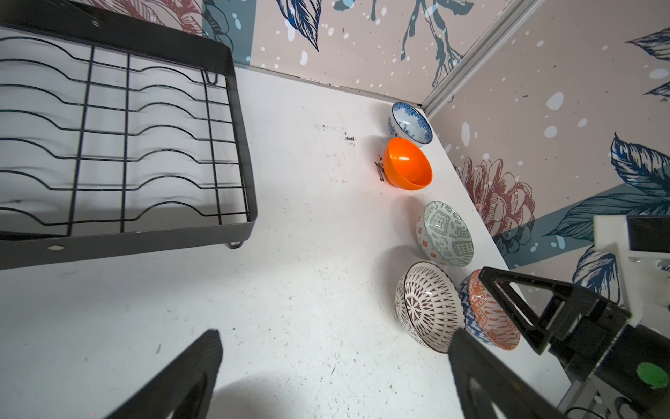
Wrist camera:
Aligning the TCP with the black dish rack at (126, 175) requires a shift to the left.
Projected onto the approach axis, the distance from the fingertips to the black dish rack comes to 20cm.
